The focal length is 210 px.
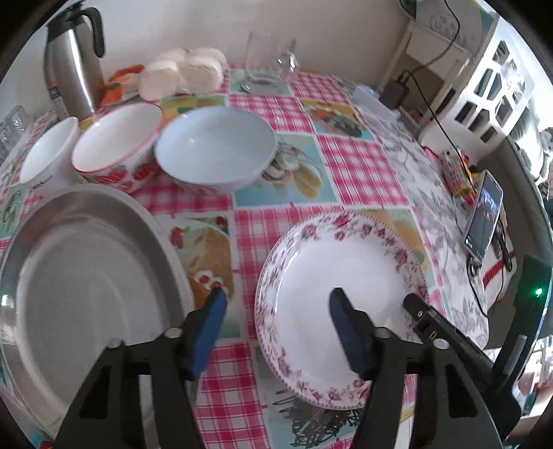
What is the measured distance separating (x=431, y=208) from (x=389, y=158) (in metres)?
0.11

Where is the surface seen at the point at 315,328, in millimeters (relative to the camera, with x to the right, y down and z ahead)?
(34, 79, 169)

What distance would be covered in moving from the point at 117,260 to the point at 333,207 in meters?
0.22

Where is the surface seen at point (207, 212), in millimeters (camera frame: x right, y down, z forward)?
(-67, -25, 202)

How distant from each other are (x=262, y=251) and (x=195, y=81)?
0.30 meters

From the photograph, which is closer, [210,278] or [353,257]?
[210,278]

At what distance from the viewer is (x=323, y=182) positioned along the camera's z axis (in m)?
0.25

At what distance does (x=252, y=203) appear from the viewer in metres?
0.22

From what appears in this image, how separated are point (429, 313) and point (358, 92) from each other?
465 millimetres

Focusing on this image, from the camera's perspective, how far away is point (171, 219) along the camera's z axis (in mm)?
191

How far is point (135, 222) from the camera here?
0.428 ft

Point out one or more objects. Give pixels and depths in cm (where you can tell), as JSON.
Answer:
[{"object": "white shelf", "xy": [484, 79]}, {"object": "white floral plate", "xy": [328, 269], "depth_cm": 19.2}, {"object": "strawberry bowl", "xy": [114, 138], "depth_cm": 18.5}, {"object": "checked tablecloth", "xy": [359, 169], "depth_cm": 27.0}, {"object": "pale blue bowl", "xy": [214, 145], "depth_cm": 20.3}, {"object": "small white bowl", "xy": [48, 149]}]

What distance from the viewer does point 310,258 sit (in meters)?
0.19

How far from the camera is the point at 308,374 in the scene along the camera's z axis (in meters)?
0.14

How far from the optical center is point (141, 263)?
0.14 meters

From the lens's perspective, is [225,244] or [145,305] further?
[225,244]

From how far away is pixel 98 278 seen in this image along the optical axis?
128 millimetres

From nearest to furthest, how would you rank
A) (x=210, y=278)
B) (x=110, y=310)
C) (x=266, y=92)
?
(x=110, y=310) < (x=210, y=278) < (x=266, y=92)
